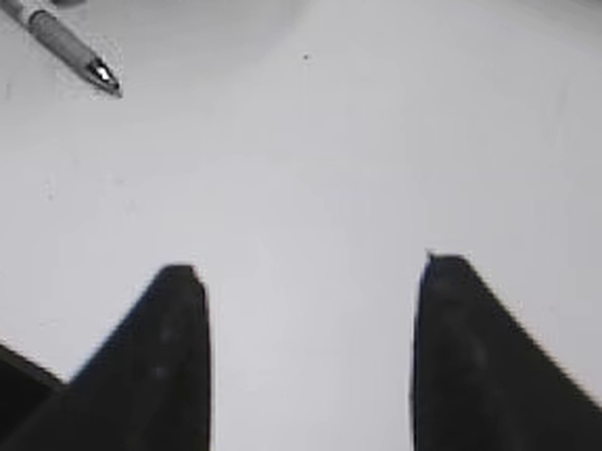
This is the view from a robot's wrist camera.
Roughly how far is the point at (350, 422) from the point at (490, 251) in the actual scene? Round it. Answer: about 9 centimeters
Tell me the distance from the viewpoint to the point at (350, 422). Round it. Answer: about 35 centimeters
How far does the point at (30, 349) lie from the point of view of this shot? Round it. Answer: about 37 centimeters
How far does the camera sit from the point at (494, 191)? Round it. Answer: about 40 centimeters
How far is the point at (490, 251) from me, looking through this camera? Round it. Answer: about 39 centimeters
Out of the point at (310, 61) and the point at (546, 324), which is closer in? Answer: the point at (546, 324)
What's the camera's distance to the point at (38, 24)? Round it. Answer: about 44 centimeters
